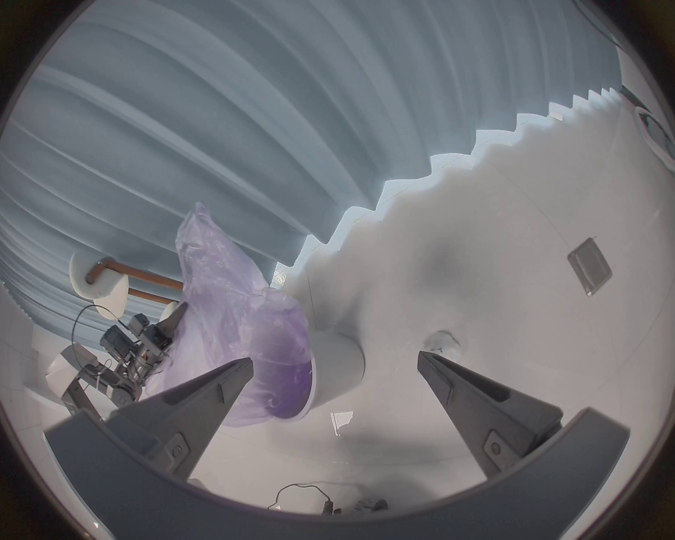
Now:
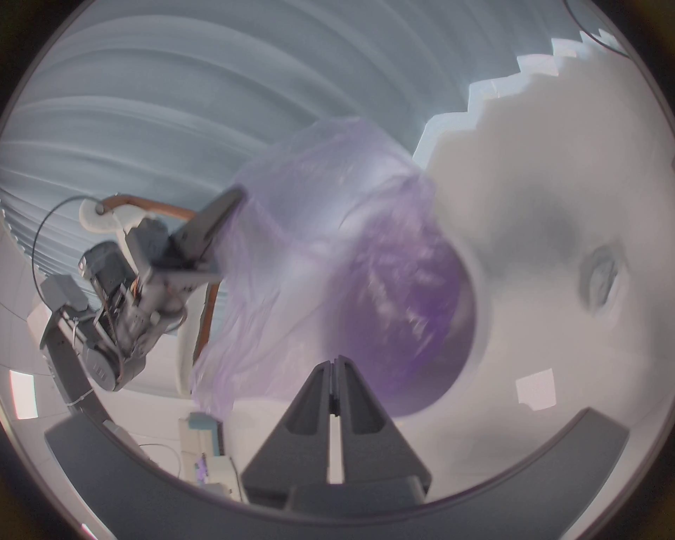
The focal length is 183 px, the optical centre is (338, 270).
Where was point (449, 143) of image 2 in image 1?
[356, 230]
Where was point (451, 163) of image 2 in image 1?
[353, 249]
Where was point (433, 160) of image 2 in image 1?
[342, 242]
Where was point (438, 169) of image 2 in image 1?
[344, 252]
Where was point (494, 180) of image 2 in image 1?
[376, 270]
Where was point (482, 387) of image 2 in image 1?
[358, 403]
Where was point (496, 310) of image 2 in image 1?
[364, 357]
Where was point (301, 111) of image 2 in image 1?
[245, 205]
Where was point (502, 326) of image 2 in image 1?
[368, 367]
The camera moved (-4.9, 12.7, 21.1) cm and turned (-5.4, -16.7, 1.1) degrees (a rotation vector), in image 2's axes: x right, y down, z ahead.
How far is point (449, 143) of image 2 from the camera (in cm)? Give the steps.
Match in image 1: (356, 230)
Lens distortion: too large to triangulate
Depth by eye ~ 37.3 cm
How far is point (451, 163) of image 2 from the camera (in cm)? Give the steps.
Match in image 1: (353, 249)
Lens distortion: too large to triangulate
Depth by eye ~ 36.3 cm
